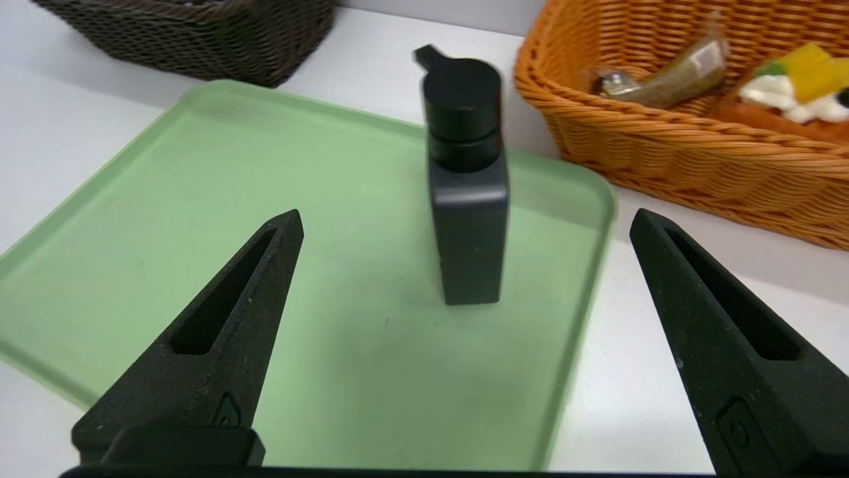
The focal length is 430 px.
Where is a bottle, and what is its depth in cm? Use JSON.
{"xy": [461, 83], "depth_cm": 16.3}
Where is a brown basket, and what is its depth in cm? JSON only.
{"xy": [759, 176], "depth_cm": 22.8}
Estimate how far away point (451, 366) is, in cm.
24.1
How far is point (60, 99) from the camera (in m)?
0.427
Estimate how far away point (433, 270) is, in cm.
27.7
